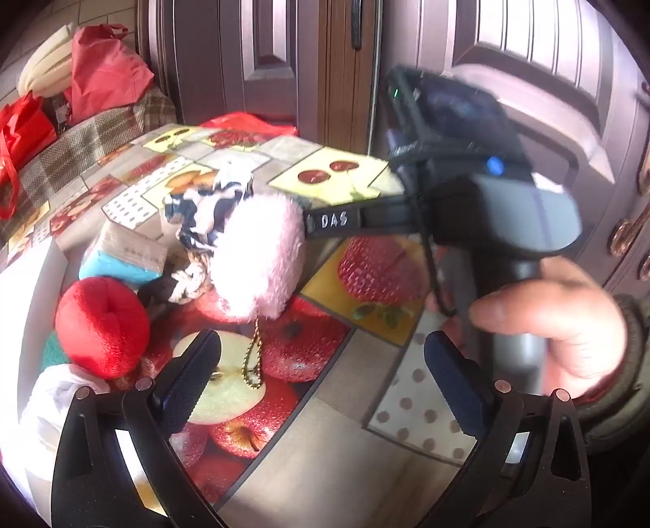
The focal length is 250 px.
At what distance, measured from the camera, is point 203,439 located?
0.104m

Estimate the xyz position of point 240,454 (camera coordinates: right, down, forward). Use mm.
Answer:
(-44, 102, 101)

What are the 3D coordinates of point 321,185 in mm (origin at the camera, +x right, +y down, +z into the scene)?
(0, -91, 275)

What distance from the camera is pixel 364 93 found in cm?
38.1

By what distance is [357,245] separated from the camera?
0.694 feet

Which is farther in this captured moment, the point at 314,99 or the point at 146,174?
the point at 314,99

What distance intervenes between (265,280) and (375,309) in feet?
0.261

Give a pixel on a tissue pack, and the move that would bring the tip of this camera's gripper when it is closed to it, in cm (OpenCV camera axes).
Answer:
(122, 252), offset (-11.7, -4.3, -1.7)

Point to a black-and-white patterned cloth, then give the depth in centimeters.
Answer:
[207,207], 14.7 centimeters

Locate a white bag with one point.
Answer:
(53, 406)

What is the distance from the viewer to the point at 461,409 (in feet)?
0.215

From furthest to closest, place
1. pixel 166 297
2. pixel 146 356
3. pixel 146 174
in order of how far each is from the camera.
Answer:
pixel 146 174
pixel 166 297
pixel 146 356

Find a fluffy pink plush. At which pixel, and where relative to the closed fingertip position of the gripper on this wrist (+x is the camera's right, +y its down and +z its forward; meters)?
[256, 260], offset (-0.036, -0.038, 0.005)

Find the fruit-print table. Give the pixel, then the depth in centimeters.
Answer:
[325, 439], 11.1 centimeters

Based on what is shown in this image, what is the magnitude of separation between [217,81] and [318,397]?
96.3 centimetres

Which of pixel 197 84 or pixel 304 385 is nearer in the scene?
pixel 304 385

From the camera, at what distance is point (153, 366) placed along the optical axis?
12.8 cm

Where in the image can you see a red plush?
[102, 325]

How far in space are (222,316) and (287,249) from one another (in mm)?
66

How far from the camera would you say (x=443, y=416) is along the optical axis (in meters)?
0.118

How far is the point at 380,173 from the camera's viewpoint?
0.966ft

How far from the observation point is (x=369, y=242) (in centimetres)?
21.5

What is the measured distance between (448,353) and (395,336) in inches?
2.85
